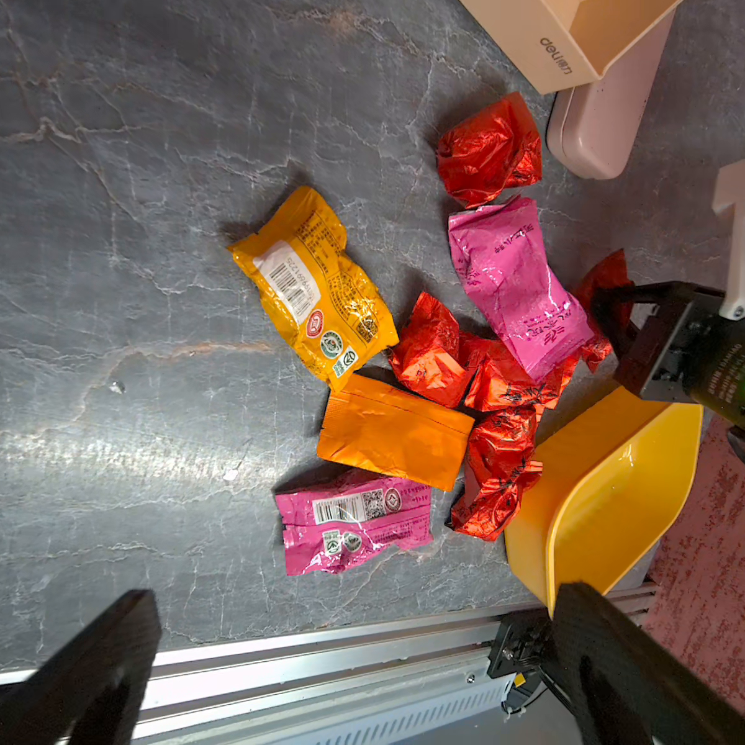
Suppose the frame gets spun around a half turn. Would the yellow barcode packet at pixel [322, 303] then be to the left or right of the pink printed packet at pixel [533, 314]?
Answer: right
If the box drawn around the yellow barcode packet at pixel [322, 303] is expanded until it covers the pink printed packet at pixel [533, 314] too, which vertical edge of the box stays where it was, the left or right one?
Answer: left
